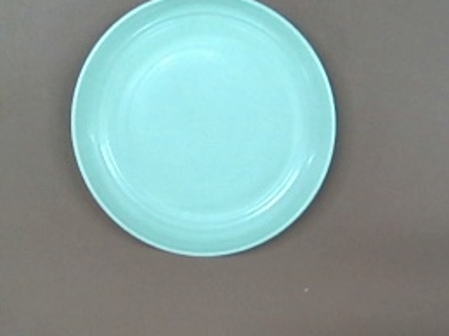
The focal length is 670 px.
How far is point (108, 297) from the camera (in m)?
0.562
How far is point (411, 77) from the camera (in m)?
0.518
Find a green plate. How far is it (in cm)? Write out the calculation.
Position in the image: (201, 103)
Edges: (144, 4), (263, 241)
Size in pixels = sqrt((263 - 144)^2 + (241 - 4)^2) = 265 px
True size ≈ 19.8 cm
Distance from the camera = focal length * true size / size in pixels = 670 * 19.8 / 265 = 50.1 cm
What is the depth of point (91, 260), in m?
0.555
